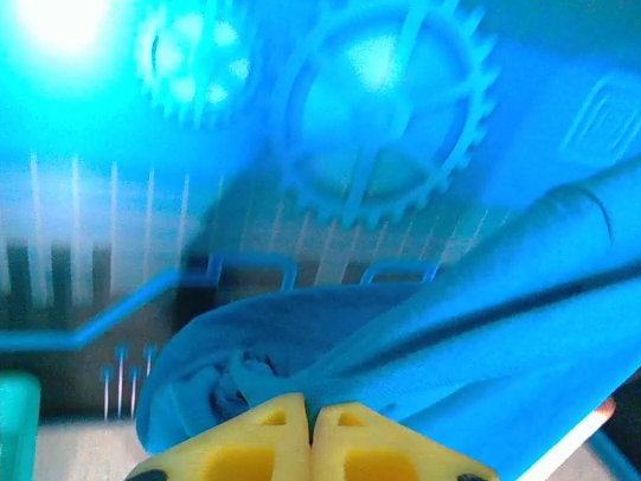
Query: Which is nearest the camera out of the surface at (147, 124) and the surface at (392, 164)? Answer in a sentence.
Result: Looking at the surface at (147, 124) and the surface at (392, 164), the camera sits closer to the surface at (147, 124).
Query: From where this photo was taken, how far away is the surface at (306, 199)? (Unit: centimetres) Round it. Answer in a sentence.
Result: The distance between the lens and the surface at (306, 199) is 56 centimeters.
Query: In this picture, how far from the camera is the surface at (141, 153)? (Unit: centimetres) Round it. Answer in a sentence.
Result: From the viewpoint of this photo, the surface at (141, 153) is 47 centimeters away.
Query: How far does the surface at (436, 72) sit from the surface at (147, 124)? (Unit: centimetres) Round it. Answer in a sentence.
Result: distance from the surface at (147, 124) to the surface at (436, 72) is roughly 32 centimeters
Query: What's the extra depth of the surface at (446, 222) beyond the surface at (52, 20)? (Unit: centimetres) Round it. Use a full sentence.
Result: The depth of the surface at (446, 222) minus the depth of the surface at (52, 20) comes out to 26 centimeters.
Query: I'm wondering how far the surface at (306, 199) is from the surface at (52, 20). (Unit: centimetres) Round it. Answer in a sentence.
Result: The segment joining the surface at (52, 20) and the surface at (306, 199) has a length of 31 centimeters.
